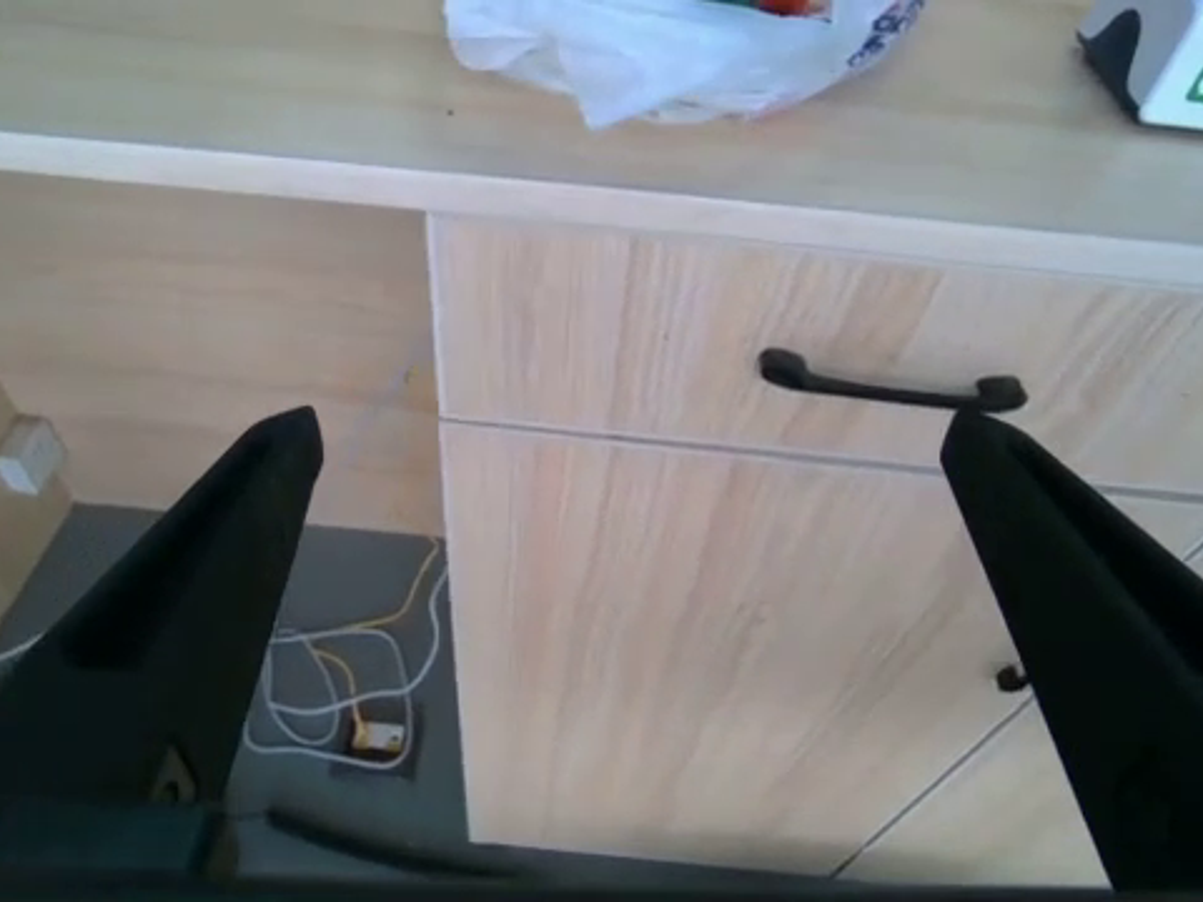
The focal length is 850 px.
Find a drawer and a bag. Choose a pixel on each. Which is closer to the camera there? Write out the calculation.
Drawer: pixel (610, 326), depth: about 40.1 cm
Bag: pixel (665, 61), depth: about 31.5 cm
Compare the depths: 31.5 < 40.1
Answer: bag
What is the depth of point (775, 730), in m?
0.725
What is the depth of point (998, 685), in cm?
63.4
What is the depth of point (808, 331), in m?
0.395
